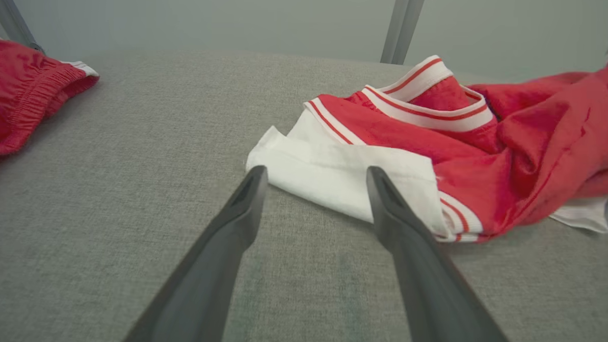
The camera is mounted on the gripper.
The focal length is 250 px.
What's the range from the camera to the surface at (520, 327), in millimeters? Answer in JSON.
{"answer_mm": 122}
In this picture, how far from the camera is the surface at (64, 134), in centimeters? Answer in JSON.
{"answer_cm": 19.4}
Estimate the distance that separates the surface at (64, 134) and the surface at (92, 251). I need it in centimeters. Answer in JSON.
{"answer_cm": 11.9}
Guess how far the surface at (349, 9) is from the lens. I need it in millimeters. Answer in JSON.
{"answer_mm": 558}
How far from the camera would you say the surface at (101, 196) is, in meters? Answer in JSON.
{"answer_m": 0.157}
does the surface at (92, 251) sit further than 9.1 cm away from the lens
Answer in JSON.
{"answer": true}
